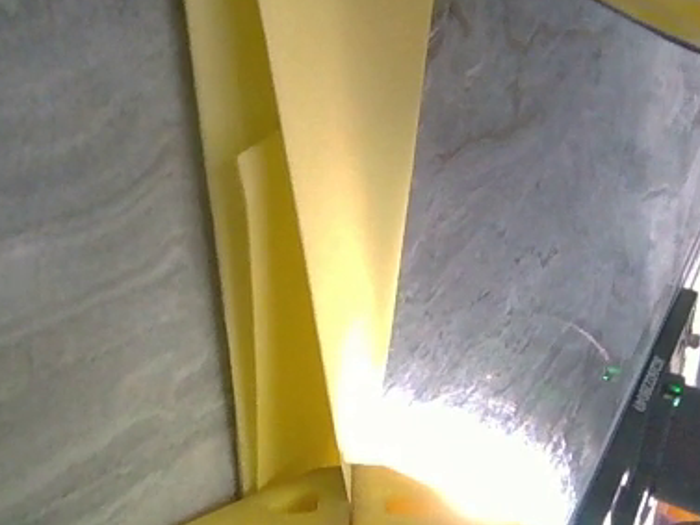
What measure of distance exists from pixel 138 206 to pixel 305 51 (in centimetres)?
2.5

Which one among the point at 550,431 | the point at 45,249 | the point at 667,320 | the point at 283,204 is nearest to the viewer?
the point at 45,249

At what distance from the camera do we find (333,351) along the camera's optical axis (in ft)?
0.301

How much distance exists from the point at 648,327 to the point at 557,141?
0.230 meters

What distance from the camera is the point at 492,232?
138 mm

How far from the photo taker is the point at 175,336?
70 mm

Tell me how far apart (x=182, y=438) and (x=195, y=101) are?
0.034 metres

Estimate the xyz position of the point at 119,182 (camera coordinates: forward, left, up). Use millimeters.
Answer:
(59, 19, 7)

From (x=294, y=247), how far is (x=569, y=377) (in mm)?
169

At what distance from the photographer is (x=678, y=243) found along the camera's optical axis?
0.384m

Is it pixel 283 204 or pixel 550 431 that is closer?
pixel 283 204

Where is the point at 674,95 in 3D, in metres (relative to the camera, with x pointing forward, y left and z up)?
(0.272, -0.122, 0.063)

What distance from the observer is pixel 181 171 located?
6.5 cm

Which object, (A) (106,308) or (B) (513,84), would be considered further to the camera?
(B) (513,84)

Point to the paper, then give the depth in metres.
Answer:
(327,69), 0.078 metres

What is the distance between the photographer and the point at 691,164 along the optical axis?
0.356 m

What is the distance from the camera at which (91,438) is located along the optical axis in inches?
2.51

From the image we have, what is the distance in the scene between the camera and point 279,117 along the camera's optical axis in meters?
0.073
